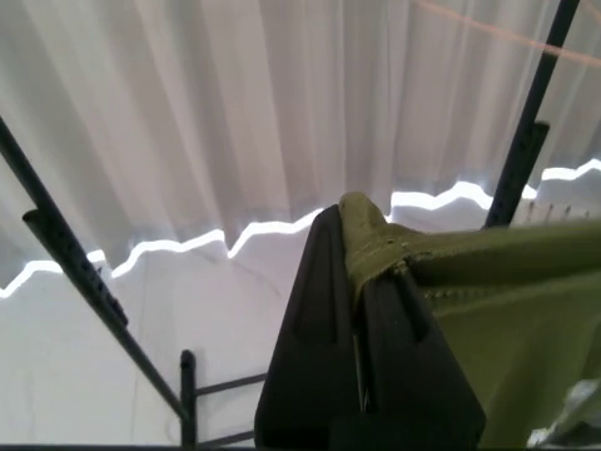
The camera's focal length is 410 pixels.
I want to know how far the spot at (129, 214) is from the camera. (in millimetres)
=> about 1426 millimetres
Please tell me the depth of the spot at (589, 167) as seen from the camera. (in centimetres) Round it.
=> about 167 centimetres
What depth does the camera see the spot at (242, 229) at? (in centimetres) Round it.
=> about 152 centimetres
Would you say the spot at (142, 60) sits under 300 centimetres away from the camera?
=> yes
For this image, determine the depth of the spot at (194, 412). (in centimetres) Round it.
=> about 107 centimetres
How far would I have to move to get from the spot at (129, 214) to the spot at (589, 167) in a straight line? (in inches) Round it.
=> about 72 inches
